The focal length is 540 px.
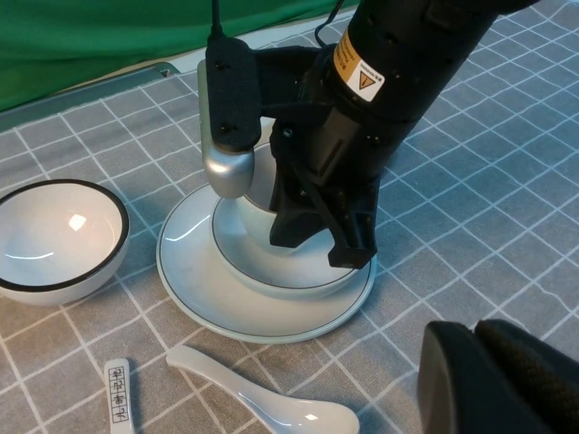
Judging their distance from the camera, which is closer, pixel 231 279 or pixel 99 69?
pixel 231 279

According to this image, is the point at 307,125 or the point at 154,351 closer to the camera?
the point at 307,125

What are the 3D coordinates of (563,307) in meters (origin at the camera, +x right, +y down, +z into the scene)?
(0.226, 0.075, 0.469)

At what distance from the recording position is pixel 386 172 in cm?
56.6

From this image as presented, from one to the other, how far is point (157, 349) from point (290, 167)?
18.0 cm

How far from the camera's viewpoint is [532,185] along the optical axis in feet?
1.873

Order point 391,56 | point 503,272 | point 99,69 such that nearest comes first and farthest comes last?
1. point 391,56
2. point 503,272
3. point 99,69

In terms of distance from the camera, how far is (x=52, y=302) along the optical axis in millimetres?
383

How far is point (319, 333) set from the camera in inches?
16.09

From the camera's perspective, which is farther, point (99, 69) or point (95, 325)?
point (99, 69)

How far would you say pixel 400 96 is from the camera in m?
0.267

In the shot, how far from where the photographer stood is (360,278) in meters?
0.448

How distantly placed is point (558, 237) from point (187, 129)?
1.245ft

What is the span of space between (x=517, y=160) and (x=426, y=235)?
16.3cm

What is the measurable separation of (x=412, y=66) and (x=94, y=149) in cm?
38.6

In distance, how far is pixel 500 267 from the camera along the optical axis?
1.615 feet

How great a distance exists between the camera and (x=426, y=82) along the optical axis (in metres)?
0.261

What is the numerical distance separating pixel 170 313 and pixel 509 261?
300mm

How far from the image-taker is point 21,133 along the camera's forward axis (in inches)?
21.74

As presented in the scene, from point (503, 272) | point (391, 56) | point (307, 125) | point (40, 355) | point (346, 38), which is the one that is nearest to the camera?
point (391, 56)

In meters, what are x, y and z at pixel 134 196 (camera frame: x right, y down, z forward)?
(-0.146, -0.020, 0.506)

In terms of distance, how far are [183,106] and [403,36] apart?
39.9cm

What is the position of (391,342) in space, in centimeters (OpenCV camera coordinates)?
(7.9, 9.8, 42.8)
